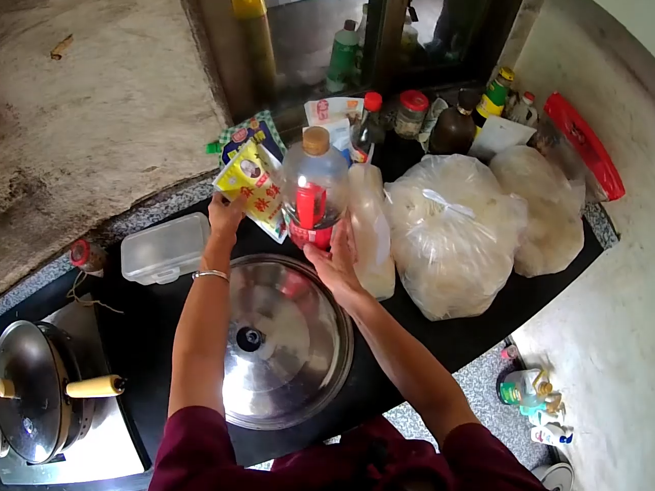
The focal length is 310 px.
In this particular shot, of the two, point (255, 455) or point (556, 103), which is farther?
point (556, 103)

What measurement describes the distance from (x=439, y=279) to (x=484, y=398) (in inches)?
46.40

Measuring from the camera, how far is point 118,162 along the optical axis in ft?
1.581

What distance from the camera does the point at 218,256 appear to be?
0.448m

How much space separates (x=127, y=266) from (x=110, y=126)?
0.294 m

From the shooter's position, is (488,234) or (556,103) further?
(556,103)

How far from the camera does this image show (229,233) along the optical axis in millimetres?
477

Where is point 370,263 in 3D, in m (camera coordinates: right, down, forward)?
(0.074, 0.031, 0.535)

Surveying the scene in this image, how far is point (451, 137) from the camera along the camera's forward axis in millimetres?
651

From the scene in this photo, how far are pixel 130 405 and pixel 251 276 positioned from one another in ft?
1.326

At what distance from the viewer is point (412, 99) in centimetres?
62.4

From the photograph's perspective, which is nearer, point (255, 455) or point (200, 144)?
point (255, 455)

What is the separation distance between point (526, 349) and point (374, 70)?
1357 mm

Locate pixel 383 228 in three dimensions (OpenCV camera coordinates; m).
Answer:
(0.095, -0.030, 0.522)

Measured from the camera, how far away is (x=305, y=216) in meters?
0.487

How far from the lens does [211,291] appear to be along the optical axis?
1.353 ft

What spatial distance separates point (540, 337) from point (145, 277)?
1445mm

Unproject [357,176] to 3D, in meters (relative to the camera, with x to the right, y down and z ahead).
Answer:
(0.060, -0.136, 0.597)

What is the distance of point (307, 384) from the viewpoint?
0.502 metres

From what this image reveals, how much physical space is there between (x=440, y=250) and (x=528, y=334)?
111.5cm

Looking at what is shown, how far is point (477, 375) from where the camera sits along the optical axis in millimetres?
1276
